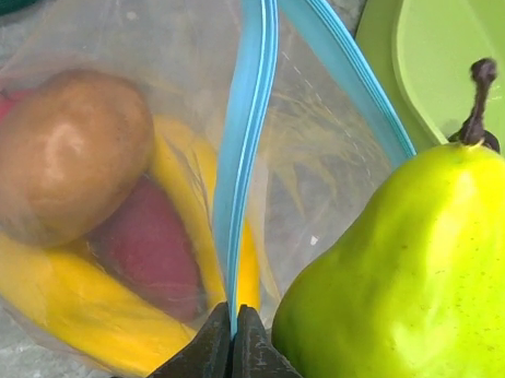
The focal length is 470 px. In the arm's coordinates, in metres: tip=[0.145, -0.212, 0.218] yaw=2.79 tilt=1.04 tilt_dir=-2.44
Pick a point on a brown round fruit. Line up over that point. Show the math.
Brown round fruit: at (65, 161)
Spot straight below the gripper: (239, 315)
Offset right in the image ≈ -0.027 m
Offset up in the image ≈ 0.055 m
Image right, in the arm's axes = (cos(yaw), sin(yaw)) = (cos(2.79), sin(2.79)) = (-0.939, 0.344)
Image up, in the arm's axes = (-sin(yaw), cos(yaw)) = (-0.344, -0.939)
Move = offset right × image right + offset up × image up = -0.027 × (-0.939, 0.344) + 0.055 × (-0.344, -0.939) = (0.006, -0.061) m
New position = tip + move = (0.145, -0.212) + (0.006, -0.061) = (0.151, -0.273) m
Distance to move = √(0.006² + (-0.061)²) = 0.061 m
Lined up to begin with (within 0.02 m)? 0.061 ≥ 0.02, so no
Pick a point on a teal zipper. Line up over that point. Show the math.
Teal zipper: at (258, 87)
Spot straight below the gripper: (239, 315)
Offset right in the image ≈ -0.011 m, after correcting for the viewing angle (in raw pixels, the point is right of the landing spot)
Offset up in the image ≈ 0.063 m
Image right, in the arm's axes = (cos(yaw), sin(yaw)) = (cos(2.79), sin(2.79)) = (-0.939, 0.344)
Image up, in the arm's axes = (-sin(yaw), cos(yaw)) = (-0.344, -0.939)
Move = offset right × image right + offset up × image up = -0.011 × (-0.939, 0.344) + 0.063 × (-0.344, -0.939) = (-0.011, -0.063) m
New position = tip + move = (0.145, -0.212) + (-0.011, -0.063) = (0.134, -0.275) m
Distance to move = √((-0.011)² + (-0.063)²) = 0.064 m
Lined up to begin with (within 0.02 m)? 0.064 ≥ 0.02, so no
